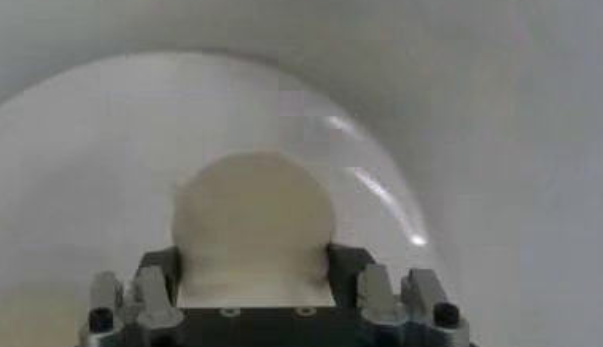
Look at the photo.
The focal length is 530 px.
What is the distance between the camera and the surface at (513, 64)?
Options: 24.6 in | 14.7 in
14.7 in
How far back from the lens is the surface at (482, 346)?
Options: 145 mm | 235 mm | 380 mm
380 mm
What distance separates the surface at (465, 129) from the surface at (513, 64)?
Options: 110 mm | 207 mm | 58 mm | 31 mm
58 mm
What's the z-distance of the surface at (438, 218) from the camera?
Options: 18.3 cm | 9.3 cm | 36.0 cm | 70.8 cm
36.0 cm
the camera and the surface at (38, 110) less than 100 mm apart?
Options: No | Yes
No
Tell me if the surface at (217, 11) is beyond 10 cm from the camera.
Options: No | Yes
Yes
